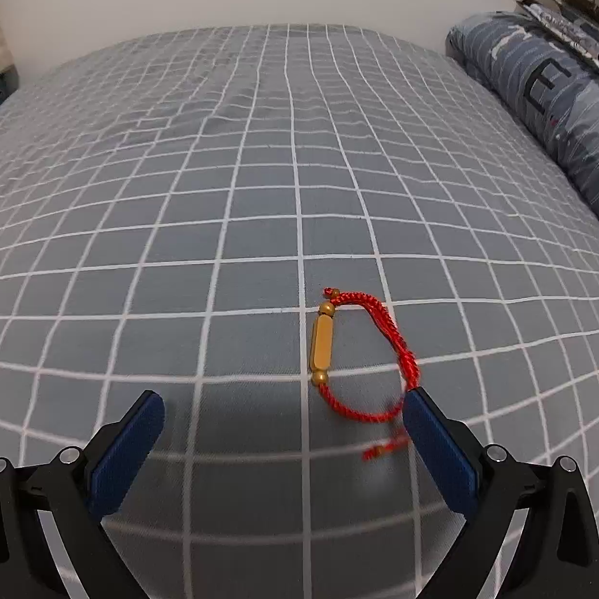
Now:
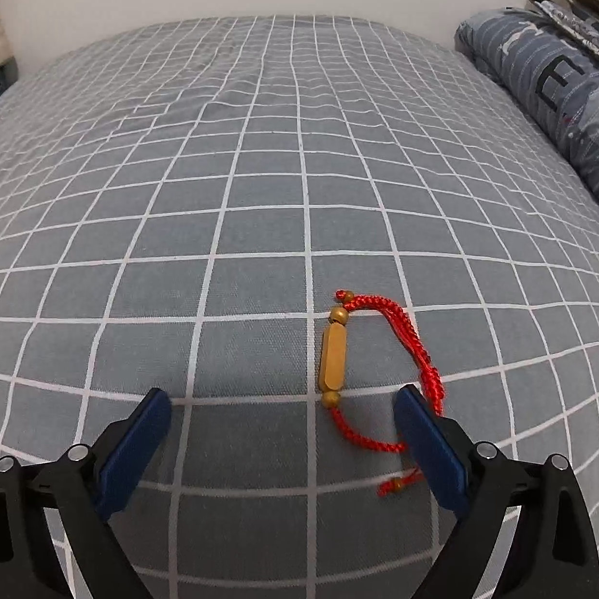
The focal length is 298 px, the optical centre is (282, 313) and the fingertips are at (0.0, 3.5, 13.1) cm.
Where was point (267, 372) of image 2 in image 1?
[266, 356]
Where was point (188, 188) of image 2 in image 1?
[194, 199]
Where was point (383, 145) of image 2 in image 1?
[370, 155]
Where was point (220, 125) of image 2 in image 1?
[220, 140]
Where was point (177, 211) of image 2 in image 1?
[185, 221]
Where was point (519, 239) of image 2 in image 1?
[498, 240]
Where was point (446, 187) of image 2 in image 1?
[428, 194]
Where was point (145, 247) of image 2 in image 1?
[158, 253]
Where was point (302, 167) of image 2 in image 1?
[295, 179]
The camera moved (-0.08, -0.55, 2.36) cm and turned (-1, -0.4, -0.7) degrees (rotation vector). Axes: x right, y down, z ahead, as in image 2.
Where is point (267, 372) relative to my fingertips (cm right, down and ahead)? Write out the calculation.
In image 1: (266, 356)
Lens distortion: small
With the camera's turn undone = (266, 356) rotated by (1, 0.4, 0.7) degrees = (268, 351)
Parallax in y = 351 - 372 = -21 px
Pixels from centre = 351 - 313 = 38 px
Depth = (focal length * move down - pixels from centre * move ahead) / parallax = (298 * (-0.55) - 38 * 2.36) / (-21) = (-163.9 - 89.68) / (-21) = -253.58 / (-21) = 12.1 cm
Right of the camera = (x - centre x) * depth / focal length = (267 - 282) * 12.1 / 298 = -0.6 cm
Down from the camera = (y - centre y) * depth / focal length = (372 - 313) * 12.1 / 298 = 2.4 cm
From the fingertips = (right, down, depth) - fingertips = (-0.6, 2.4, 12.1) - (0.0, 3.5, 13.1) = (-0.6, -1.1, -1.0) cm
Between the fingers? maybe
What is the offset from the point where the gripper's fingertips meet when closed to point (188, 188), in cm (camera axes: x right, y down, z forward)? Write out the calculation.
In image 1: (194, 199)
Lens distortion: too large to triangulate
Depth by eye ~ 17.8 cm
Right of the camera ~ -6.2 cm
Down from the camera ~ -8.3 cm
From the fingertips = (right, down, depth) - fingertips = (-6.2, -8.3, 17.8) - (0.0, 3.5, 13.1) = (-6.2, -11.8, 4.7) cm
Between the fingers? no
